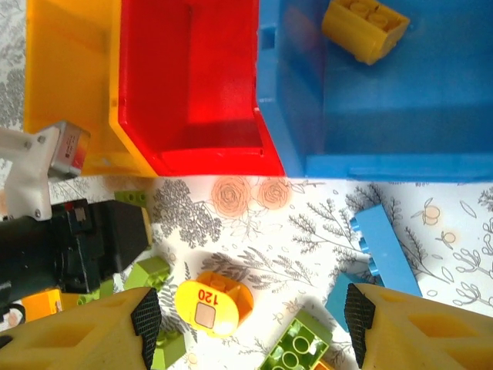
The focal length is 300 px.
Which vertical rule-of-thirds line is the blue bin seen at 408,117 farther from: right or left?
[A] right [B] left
B
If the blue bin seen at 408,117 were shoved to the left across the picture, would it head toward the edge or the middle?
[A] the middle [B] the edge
A
